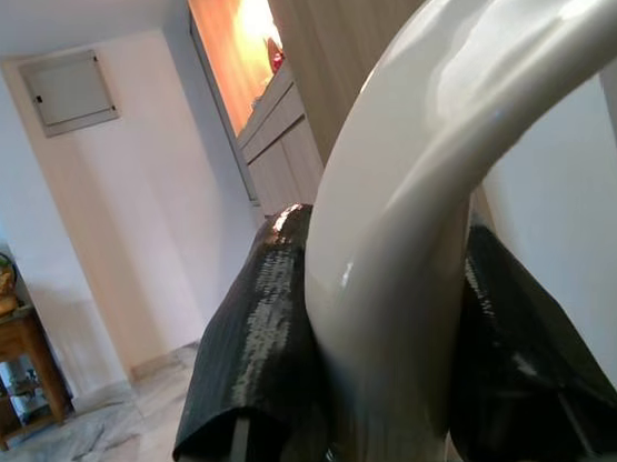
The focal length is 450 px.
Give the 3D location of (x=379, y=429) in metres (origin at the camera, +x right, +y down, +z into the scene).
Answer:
(0.010, 0.028, 0.065)

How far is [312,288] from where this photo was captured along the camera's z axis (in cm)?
6.3

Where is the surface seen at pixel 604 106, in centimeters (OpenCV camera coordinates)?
(56.8, -24.0, 84.2)

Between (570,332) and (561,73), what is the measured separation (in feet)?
0.124

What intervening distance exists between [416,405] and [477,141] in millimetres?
38

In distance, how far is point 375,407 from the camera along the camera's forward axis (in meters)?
0.064

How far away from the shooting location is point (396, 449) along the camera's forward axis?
66 millimetres

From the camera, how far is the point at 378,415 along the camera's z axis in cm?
6.4

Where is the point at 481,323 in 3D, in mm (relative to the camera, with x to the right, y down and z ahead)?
(24, 13, 63)

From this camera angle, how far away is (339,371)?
0.210 feet

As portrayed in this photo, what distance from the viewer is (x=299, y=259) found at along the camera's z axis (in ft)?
0.226

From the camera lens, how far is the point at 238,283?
71 mm

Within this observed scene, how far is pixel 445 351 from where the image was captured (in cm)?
6.3

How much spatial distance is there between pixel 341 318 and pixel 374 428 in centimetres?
1.8

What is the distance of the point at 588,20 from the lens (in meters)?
0.055
